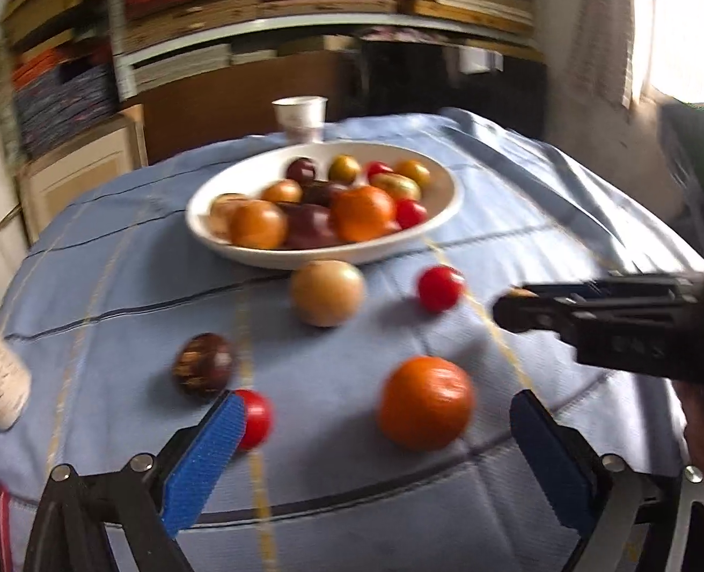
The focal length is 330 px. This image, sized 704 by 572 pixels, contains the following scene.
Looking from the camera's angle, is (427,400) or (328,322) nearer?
(427,400)

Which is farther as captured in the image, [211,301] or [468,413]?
[211,301]

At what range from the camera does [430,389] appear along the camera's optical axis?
5.16 inches

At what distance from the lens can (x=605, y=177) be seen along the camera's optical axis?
1161 millimetres

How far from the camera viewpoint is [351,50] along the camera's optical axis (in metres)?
1.096

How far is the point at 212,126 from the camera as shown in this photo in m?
1.096

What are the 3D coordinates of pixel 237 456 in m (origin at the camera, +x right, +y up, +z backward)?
(-0.060, -0.086, -0.145)

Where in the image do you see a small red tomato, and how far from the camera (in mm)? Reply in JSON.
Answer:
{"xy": [256, 418], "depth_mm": 141}

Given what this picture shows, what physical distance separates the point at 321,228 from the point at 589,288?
179mm

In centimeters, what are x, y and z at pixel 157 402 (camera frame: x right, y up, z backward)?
(-12.1, -6.9, -16.8)

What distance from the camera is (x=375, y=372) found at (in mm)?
183

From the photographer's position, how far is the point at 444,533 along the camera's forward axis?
11.1cm

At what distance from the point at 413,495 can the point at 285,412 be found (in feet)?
0.261

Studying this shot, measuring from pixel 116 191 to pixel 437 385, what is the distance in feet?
1.949

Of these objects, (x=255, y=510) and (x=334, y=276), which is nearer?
(x=255, y=510)

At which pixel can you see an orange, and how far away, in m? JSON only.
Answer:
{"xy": [427, 403], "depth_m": 0.128}

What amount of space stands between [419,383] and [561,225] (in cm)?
28.4

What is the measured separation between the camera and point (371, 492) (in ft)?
0.428

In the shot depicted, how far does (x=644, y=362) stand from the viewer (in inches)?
3.02
